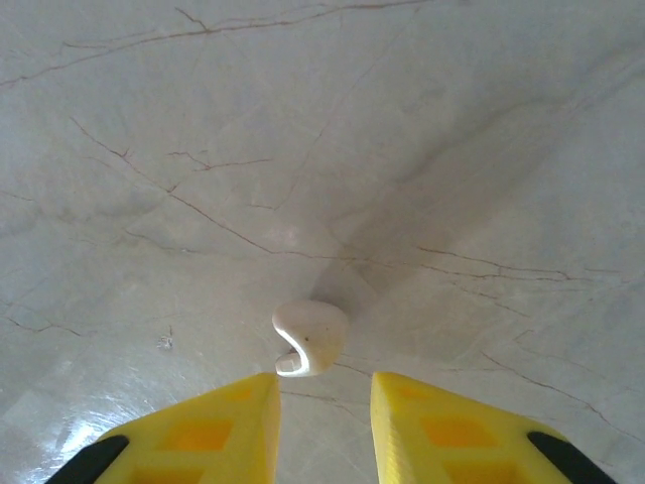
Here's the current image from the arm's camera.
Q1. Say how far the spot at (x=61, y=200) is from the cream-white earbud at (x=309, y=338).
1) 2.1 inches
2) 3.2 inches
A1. 2

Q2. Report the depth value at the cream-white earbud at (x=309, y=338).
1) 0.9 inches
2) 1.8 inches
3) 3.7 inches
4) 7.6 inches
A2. 3

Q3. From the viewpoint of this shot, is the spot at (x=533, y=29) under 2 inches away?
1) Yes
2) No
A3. 2

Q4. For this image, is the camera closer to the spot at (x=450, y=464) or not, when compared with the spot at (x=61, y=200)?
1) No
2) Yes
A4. 2

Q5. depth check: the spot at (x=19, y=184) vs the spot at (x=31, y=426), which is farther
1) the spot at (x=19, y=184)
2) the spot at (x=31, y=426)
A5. 2

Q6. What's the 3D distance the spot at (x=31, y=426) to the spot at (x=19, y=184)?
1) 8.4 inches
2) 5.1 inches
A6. 2

